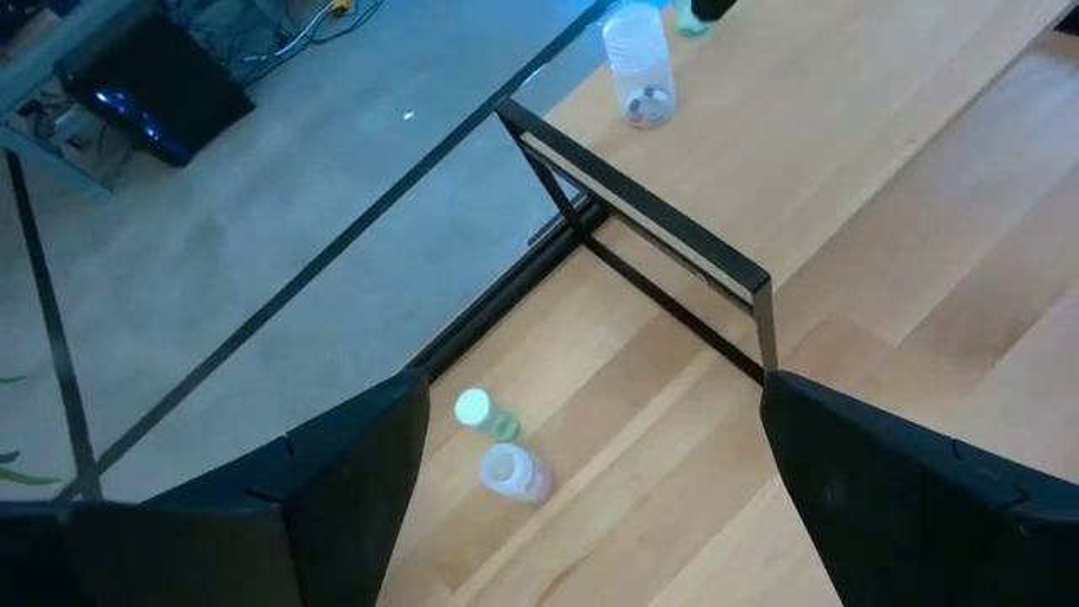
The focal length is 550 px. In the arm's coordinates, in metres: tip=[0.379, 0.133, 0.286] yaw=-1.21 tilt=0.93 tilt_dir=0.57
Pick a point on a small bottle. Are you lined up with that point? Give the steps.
Small bottle: pixel (515, 472)
Spot straight below the gripper: (684, 567)
Offset right in the image ~ -0.097 m
Offset up in the image ~ 0.054 m
Image right, in the arm's axes = (cos(yaw), sin(yaw)) = (cos(-1.21), sin(-1.21)) = (0.353, -0.936)
Image up, in the arm's axes = (-sin(yaw), cos(yaw)) = (0.936, 0.353)
Move = offset right * image right + offset up * image up = -0.097 * (0.353, -0.936) + 0.054 * (0.936, 0.353) = (0.016, 0.110) m
Goal = tip + move = (0.379, 0.133) + (0.016, 0.110) = (0.395, 0.243) m
Length of the move = sqrt(0.016**2 + 0.110**2) = 0.111 m
Lined up (within 0.02 m)? 0.111 >= 0.02, so no
